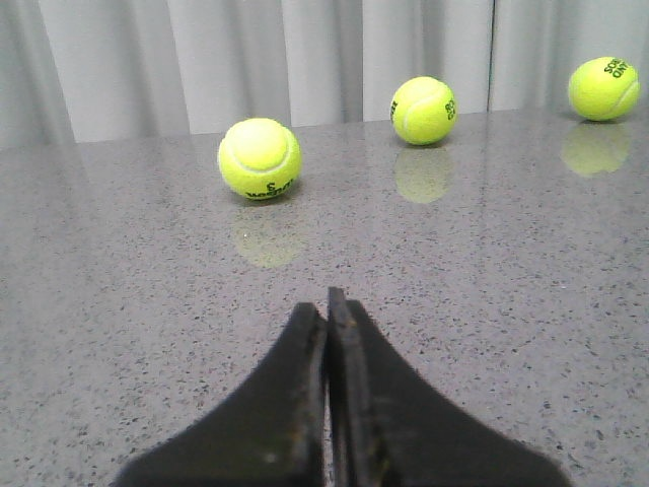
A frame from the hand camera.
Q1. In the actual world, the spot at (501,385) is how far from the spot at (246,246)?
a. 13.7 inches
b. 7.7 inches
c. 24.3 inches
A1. b.

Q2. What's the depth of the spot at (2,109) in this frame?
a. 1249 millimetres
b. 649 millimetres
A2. b.

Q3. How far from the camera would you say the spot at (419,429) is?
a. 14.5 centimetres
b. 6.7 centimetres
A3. b.

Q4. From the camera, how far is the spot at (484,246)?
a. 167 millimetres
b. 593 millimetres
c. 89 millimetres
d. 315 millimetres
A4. d.

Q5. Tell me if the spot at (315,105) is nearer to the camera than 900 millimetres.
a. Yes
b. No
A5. a.

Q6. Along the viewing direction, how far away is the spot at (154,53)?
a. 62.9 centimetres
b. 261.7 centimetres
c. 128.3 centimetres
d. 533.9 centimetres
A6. a.

